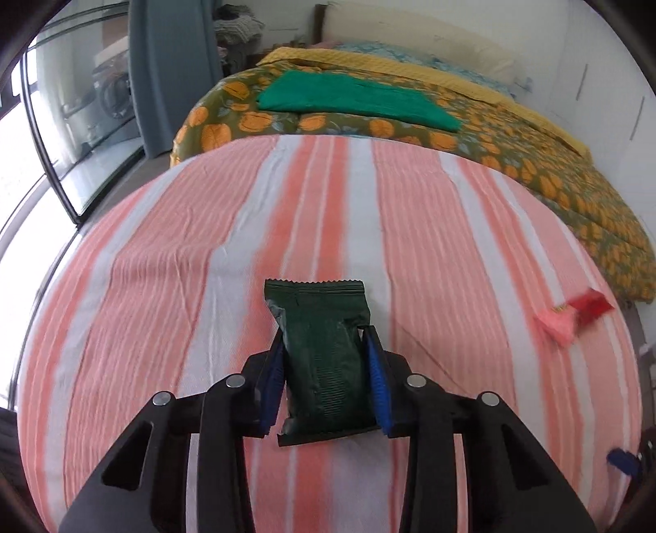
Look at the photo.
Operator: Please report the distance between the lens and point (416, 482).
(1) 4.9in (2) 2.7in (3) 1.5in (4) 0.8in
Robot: (3) 1.5in
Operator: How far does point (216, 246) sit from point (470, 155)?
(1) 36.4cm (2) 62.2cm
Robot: (1) 36.4cm
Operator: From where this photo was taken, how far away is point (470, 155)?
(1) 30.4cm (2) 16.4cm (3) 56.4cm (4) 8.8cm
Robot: (1) 30.4cm
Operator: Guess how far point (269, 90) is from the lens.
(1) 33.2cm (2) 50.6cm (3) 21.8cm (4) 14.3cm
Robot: (1) 33.2cm
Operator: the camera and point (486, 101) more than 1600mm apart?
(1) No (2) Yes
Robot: (1) No
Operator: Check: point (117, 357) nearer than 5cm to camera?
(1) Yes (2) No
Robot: (2) No
